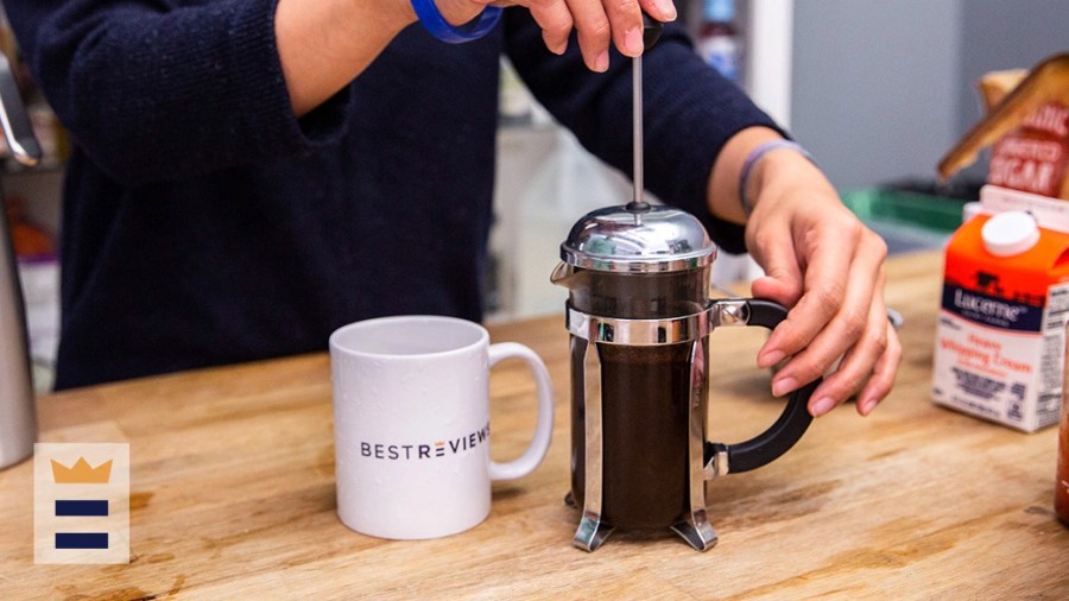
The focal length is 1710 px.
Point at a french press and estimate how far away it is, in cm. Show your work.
Location: (652, 367)
Endpoints: (649, 21), (663, 524)
Span in pixels = sqrt((663 - 649)^2 + (524 - 21)^2) = 503 px
Actual span ≈ 25.2 cm
Distance from the camera = focal length * actual span / span in pixels = 1710 * 25.2 / 503 = 85.7 cm
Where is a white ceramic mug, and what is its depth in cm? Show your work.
Location: (421, 425)
Endpoints: (409, 537), (432, 316)
Span in pixels = sqrt((432 - 409)^2 + (537 - 316)^2) = 222 px
Actual span ≈ 11.4 cm
Distance from the camera = focal length * actual span / span in pixels = 1710 * 11.4 / 222 = 87.8 cm
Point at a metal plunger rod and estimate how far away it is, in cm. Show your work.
Location: (636, 97)
Endpoints: (636, 219), (647, 14)
Span in pixels = sqrt((647 - 636)^2 + (219 - 14)^2) = 205 px
Actual span ≈ 10.1 cm
Distance from the camera = focal length * actual span / span in pixels = 1710 * 10.1 / 205 = 84.2 cm
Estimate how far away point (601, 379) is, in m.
0.86
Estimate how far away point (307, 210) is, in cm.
124.6
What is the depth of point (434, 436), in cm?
86.9
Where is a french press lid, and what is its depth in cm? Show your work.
Location: (638, 240)
Endpoints: (564, 241), (715, 245)
Span in pixels = sqrt((715 - 564)^2 + (245 - 241)^2) = 151 px
Actual span ≈ 7.3 cm
Distance from the camera = focal length * actual span / span in pixels = 1710 * 7.3 / 151 = 82.7 cm
